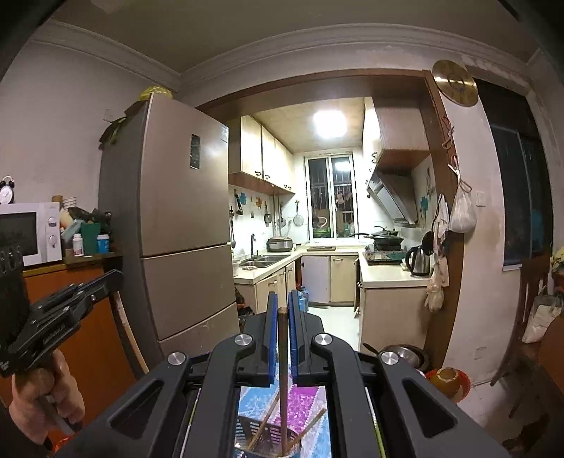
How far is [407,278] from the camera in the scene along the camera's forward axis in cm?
128.0

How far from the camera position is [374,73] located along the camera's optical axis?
929mm

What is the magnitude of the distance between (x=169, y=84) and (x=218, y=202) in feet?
4.167

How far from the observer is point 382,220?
294.2 centimetres

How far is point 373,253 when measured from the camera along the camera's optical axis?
6.049ft

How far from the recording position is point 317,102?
69.40 inches

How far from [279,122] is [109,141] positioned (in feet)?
5.971

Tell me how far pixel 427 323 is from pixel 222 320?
54.14 inches

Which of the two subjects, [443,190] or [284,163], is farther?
[284,163]

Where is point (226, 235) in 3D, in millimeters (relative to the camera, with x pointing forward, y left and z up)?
(1167, 295, 23)

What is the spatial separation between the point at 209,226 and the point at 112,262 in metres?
0.546

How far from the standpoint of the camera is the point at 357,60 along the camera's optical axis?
95.4 centimetres

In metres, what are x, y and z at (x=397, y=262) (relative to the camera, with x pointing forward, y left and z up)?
(1.757, -1.052, -0.207)

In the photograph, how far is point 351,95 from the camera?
1.205 meters

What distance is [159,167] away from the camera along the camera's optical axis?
740 millimetres

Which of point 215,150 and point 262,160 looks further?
point 262,160

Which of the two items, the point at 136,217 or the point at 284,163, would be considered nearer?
the point at 136,217

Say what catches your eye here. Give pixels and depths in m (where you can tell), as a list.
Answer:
- tall fridge (183,229): 0.876 m
- metal bowl (405,354)
- microwave (32,233)
- dark brown chopstick (283,370)
- utensil holder (268,440)
